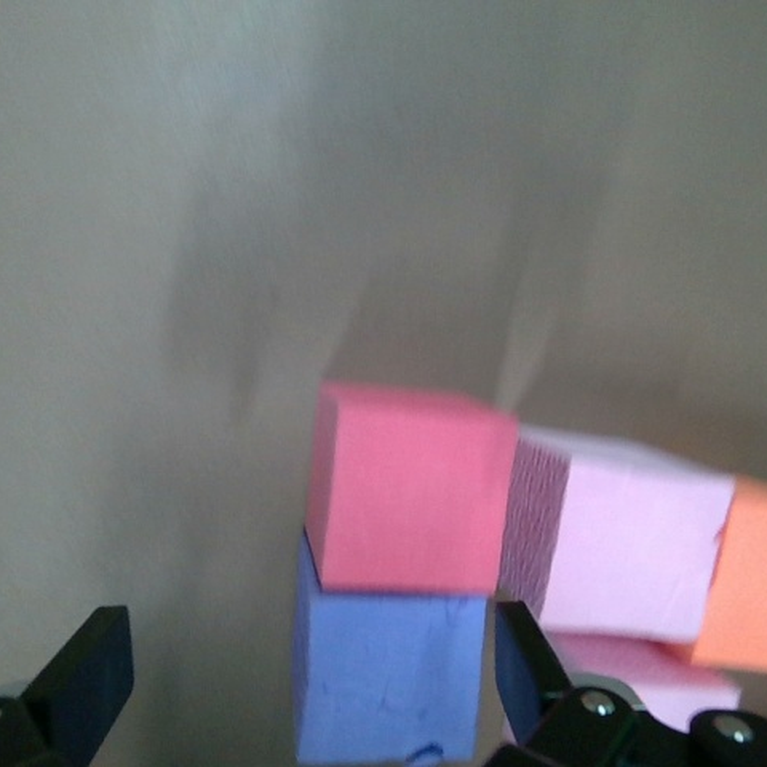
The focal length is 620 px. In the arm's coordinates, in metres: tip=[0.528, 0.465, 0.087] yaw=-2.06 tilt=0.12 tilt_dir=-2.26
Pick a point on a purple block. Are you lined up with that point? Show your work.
Purple block: pixel (614, 520)
Where the gripper would land: (307, 547)
Gap right in the picture: about 0.101 m
Gap up in the picture: about 0.008 m
Picture right, in the arm's axes = (cos(yaw), sin(yaw)) = (cos(-2.06), sin(-2.06)) = (-0.470, -0.883)
Picture up, in the arm's axes = (-sin(yaw), cos(yaw)) = (0.883, -0.470)
Move = gap right * picture right + gap up * picture up = 0.101 * (-0.470, -0.883) + 0.008 * (0.883, -0.470) = (-0.040, -0.093) m
Goal = tip + move = (0.528, 0.465) + (-0.040, -0.093) = (0.488, 0.372) m
Distance to move = sqrt((-0.040)^2 + (-0.093)^2) = 0.101 m
Lined up (within 0.02 m)? 0.101 >= 0.02, so no
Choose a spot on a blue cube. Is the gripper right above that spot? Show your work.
Blue cube: pixel (387, 663)
Where the gripper would land: (307, 547)
Gap right in the picture: about 0.022 m
Gap up in the picture: about -0.031 m
Picture right, in the arm's axes = (cos(yaw), sin(yaw)) = (cos(-2.06), sin(-2.06)) = (-0.470, -0.883)
Picture up, in the arm's axes = (-sin(yaw), cos(yaw)) = (0.883, -0.470)
Move = gap right * picture right + gap up * picture up = 0.022 * (-0.470, -0.883) + (-0.031) * (0.883, -0.470) = (-0.038, -0.005) m
Goal = tip + move = (0.528, 0.465) + (-0.038, -0.005) = (0.490, 0.460) m
Distance to move = sqrt((-0.038)^2 + (-0.005)^2) = 0.038 m
Lined up (within 0.02 m)? 0.038 >= 0.02, so no
